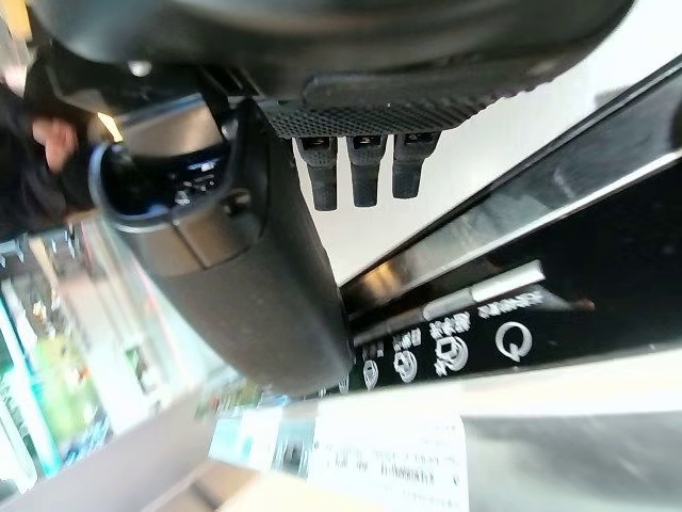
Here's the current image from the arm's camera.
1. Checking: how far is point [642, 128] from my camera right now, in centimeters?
8.4 cm
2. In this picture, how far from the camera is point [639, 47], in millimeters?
84 mm
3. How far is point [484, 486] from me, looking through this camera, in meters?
0.115 m
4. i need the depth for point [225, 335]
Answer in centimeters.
7.8 cm
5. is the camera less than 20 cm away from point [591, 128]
yes
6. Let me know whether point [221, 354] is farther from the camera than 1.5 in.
yes
